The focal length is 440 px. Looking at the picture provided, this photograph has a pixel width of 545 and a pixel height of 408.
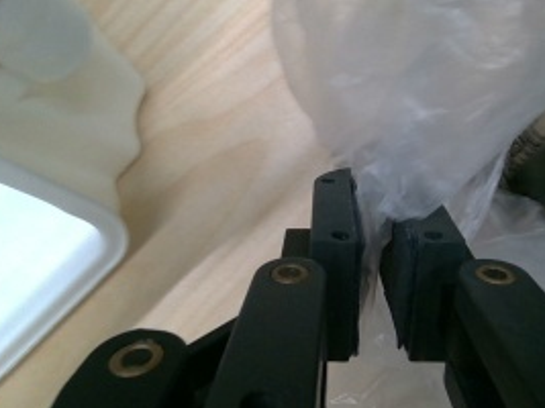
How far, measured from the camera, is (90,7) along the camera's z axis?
168 mm

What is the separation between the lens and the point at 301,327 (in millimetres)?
63

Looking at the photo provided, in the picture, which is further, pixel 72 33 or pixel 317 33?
pixel 317 33

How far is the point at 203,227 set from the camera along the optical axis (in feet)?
0.47

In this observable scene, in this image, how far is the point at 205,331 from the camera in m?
0.14

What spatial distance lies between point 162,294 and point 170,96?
0.07 m

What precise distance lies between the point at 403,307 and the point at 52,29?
0.273 ft

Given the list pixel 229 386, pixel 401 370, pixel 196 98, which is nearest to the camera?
pixel 229 386

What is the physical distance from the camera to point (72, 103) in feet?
0.38

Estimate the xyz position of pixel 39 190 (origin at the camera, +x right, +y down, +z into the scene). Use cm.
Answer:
(-4.9, -0.3, 10.2)

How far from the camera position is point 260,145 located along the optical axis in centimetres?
14.3

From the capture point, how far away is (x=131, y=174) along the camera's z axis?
0.506ft

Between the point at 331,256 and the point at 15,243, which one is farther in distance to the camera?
the point at 15,243

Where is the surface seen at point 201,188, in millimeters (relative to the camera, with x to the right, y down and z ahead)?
(-22, -5, 147)

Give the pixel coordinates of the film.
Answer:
(435, 64)

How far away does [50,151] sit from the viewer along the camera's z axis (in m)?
0.11

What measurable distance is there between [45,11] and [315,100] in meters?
0.07

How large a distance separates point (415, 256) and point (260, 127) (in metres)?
0.08
